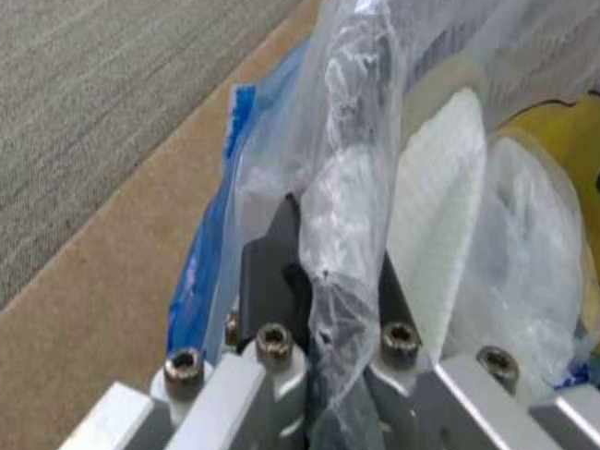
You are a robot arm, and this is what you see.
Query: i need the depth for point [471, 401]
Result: 8.1 centimetres.
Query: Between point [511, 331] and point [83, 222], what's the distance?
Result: 47.8 centimetres.
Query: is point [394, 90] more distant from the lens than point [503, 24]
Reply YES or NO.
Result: NO.
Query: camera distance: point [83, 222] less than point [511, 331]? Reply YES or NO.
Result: NO.
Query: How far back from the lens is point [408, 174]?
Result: 16.0 centimetres.
